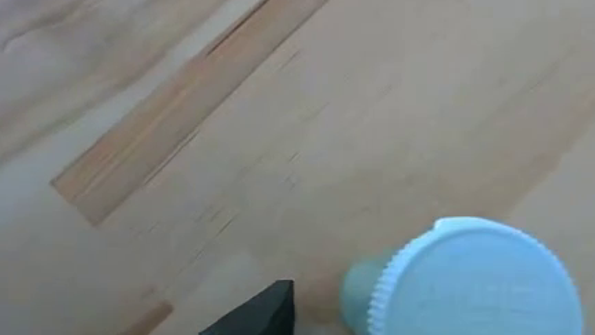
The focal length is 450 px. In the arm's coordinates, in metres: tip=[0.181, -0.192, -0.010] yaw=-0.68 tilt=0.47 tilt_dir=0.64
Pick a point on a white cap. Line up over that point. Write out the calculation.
White cap: pixel (474, 327)
Where the gripper would land: (369, 299)
Gap right in the picture: about 0.003 m
Gap up in the picture: about 0.000 m
Picture right, in the arm's axes = (cos(yaw), sin(yaw)) = (cos(-0.68), sin(-0.68)) = (0.778, -0.629)
Picture up, in the arm's axes = (-sin(yaw), cos(yaw)) = (0.629, 0.778)
Move = gap right * picture right + gap up * picture up = 0.003 * (0.778, -0.629) + 0.000 * (0.629, 0.778) = (0.002, -0.002) m
New position = tip + move = (0.181, -0.192) + (0.002, -0.002) = (0.183, -0.194) m
Length of the move = sqrt(0.002^2 + (-0.002)^2) = 0.003 m
Lined up before moving (within 0.02 m)? 0.003 < 0.02, so yes
